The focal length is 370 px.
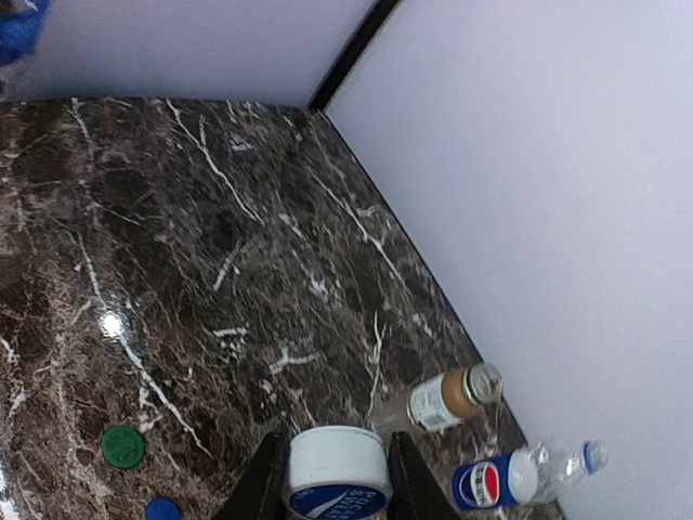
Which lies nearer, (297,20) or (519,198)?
(519,198)

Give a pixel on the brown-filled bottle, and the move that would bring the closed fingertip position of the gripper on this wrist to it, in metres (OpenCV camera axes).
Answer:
(439,402), offset (0.098, 0.083, 0.234)

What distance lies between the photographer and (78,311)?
0.30 metres

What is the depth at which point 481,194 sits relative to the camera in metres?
0.58

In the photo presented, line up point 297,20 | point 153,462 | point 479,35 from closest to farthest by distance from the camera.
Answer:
1. point 153,462
2. point 479,35
3. point 297,20

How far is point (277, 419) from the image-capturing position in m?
0.36

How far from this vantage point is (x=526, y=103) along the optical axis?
1.625 feet

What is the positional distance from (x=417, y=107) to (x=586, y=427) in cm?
64.6

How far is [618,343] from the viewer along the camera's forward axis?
1.448ft

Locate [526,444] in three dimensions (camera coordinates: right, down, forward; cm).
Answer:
(33.4, 32.2, 53.7)

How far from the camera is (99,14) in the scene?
38.3 centimetres

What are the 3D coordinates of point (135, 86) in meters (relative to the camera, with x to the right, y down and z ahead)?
(-0.346, -0.301, 0.527)

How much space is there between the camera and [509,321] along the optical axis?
1.893ft

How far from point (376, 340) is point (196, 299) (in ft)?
0.79

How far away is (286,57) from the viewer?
0.66 metres

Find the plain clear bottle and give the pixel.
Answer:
[563, 460]

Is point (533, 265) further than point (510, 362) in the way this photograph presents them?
No

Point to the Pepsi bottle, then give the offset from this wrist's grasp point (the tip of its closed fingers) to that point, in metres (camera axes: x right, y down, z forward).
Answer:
(493, 479), offset (0.157, 0.167, 0.212)

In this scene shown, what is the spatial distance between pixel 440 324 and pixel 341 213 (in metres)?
0.24

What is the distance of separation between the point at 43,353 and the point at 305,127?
0.60 metres
